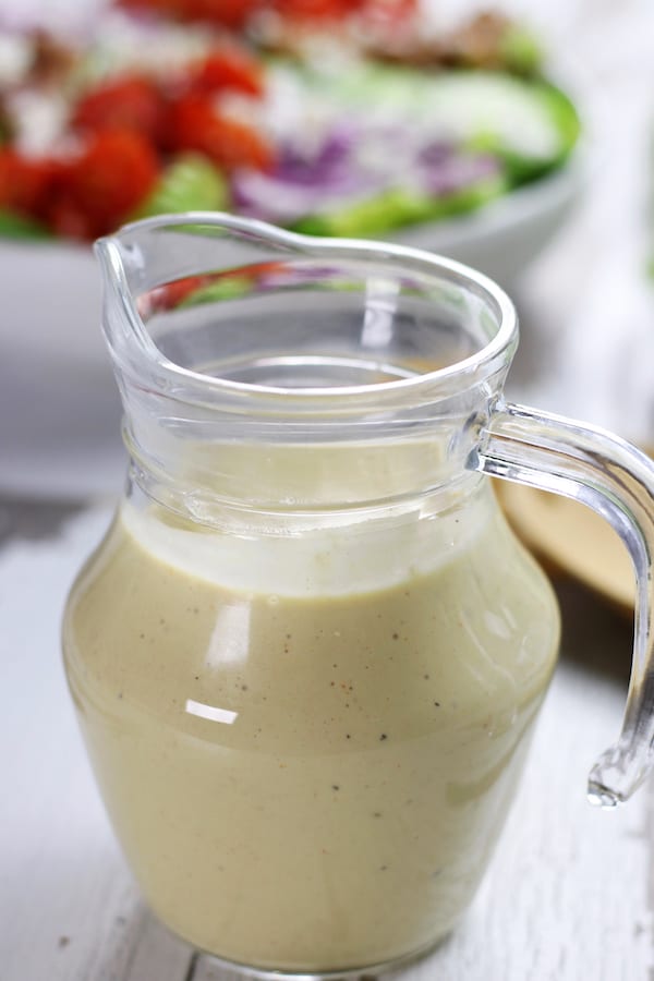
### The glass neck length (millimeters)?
51 millimeters

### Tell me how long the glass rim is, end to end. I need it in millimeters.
63 millimeters

